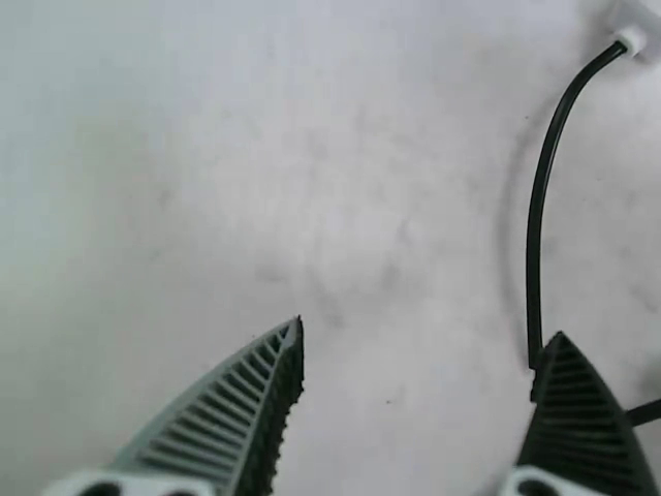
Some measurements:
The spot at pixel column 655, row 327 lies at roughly 14.5 cm from the camera.
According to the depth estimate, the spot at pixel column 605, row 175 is 15.1 cm from the camera.
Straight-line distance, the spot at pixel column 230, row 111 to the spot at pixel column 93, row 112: 5.3 cm.
